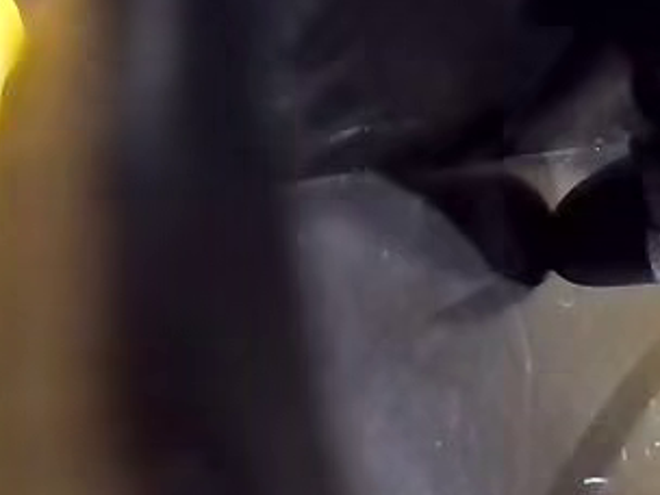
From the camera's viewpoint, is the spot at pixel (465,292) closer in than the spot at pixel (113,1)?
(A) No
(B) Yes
(A)
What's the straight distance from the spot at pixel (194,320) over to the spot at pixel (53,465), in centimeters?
2.0 cm
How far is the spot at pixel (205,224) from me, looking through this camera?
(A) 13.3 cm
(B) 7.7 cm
(B)
